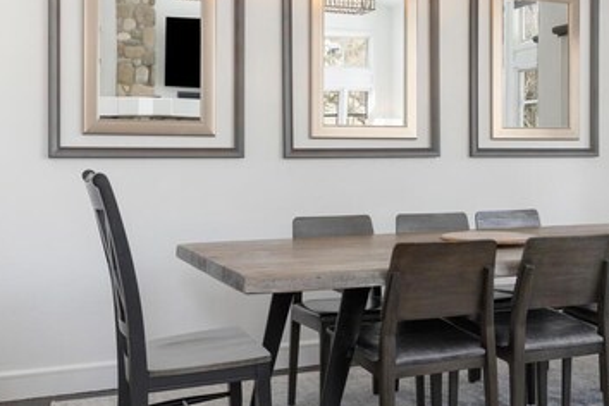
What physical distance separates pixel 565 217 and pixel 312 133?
1.71 m

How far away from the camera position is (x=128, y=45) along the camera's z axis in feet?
13.0

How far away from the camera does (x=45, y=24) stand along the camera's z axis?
12.6 feet

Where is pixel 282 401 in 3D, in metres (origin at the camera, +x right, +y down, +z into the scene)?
(-0.09, 0.87, 3.66)

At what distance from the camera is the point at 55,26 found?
3.83 metres

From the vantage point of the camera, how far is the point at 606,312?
2.82m

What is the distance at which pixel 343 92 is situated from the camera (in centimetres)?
434

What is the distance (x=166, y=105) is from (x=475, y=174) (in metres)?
1.78

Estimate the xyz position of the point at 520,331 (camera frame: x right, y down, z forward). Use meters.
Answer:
(0.73, 0.43, 2.69)

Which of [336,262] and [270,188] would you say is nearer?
[336,262]

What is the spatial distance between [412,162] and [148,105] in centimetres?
144

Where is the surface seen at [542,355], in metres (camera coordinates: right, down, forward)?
(0.82, 0.53, 2.75)

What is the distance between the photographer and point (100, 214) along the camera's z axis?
257cm

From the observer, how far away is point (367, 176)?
4.40 metres

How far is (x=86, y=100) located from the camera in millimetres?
3897

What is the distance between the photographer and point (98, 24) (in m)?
3.90

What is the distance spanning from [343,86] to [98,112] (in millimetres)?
1246

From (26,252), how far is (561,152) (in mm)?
3009

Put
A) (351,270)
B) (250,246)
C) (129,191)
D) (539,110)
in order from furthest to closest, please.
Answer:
(539,110) → (129,191) → (250,246) → (351,270)

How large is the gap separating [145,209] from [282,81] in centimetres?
94

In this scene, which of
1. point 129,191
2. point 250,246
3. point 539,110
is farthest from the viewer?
point 539,110

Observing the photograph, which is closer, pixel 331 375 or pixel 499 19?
pixel 331 375
